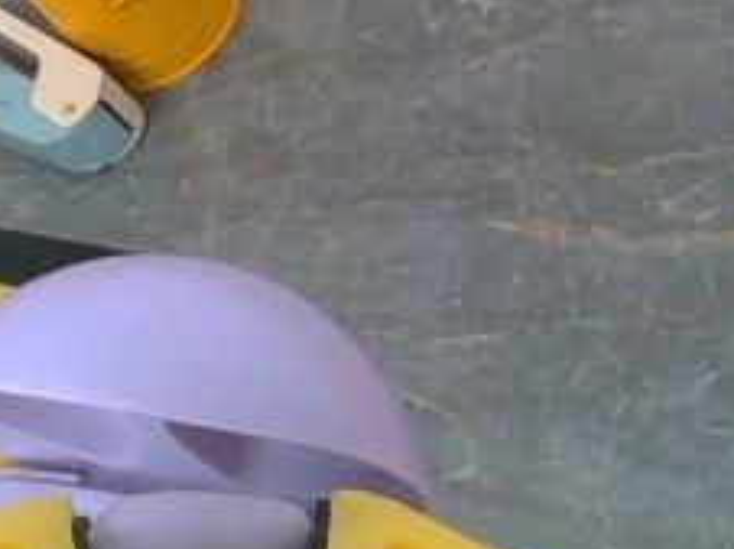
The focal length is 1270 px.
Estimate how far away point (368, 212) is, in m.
0.54
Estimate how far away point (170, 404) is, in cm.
10.2
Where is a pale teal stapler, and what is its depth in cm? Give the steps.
Pixel: (24, 95)
Opposite edges: (4, 140), (58, 43)
Size in the image = sqrt((58 - 4)^2 + (140 - 43)^2) = 111 px
Physical size: about 5.4 cm
Depth = focal length * physical size / size in the image = 1270 * 5.4 / 111 = 61.8 cm
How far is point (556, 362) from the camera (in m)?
0.47
